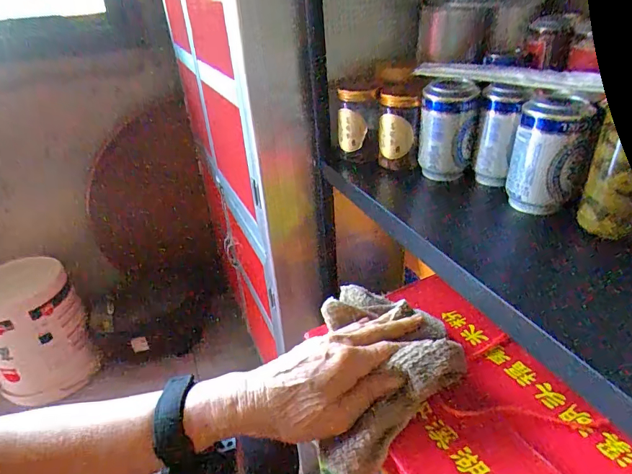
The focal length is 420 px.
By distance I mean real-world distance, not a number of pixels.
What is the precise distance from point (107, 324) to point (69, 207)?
1.254 ft

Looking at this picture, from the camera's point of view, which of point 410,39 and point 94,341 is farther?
point 94,341

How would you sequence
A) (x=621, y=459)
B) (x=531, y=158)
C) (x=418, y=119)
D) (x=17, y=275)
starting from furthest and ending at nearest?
(x=17, y=275) > (x=418, y=119) > (x=531, y=158) > (x=621, y=459)

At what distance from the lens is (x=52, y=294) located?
115.9 cm

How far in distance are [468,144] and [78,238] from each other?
1101 millimetres

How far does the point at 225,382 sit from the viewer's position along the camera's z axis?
342mm

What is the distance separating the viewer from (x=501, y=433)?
1.051ft

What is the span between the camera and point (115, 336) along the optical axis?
4.095 ft

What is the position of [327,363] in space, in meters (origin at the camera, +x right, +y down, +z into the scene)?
(0.009, 0.100, 0.331)

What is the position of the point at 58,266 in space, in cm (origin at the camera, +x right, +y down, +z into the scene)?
(-72.0, 8.4, 116.8)

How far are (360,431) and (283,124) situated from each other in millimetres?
508

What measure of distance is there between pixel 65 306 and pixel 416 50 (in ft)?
3.719

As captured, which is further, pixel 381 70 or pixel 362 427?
pixel 381 70

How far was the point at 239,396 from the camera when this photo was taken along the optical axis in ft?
1.058

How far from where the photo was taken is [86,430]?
0.323 m

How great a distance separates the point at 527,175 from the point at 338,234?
0.357m

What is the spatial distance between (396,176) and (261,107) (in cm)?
25.5

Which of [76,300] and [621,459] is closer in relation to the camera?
[621,459]

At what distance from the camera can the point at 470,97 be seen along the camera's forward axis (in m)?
0.480

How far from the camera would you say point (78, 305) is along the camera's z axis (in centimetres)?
121.0

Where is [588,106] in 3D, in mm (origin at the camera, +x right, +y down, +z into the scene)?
(264, -127, 404)

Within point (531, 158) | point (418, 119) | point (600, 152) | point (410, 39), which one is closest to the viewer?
point (600, 152)

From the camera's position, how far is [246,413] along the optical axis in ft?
1.037
